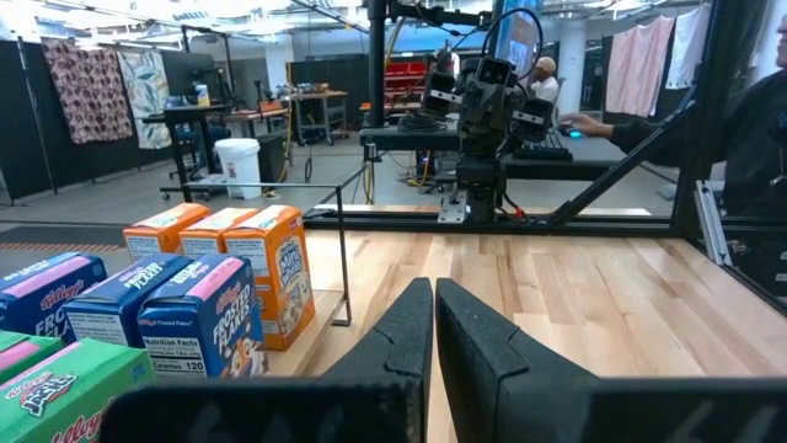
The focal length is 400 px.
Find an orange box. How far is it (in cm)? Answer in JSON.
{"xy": [266, 239], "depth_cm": 34.8}
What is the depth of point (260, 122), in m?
5.120
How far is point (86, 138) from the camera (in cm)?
469.4
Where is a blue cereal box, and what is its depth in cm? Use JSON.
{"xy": [201, 324], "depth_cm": 23.5}
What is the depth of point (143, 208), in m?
3.851
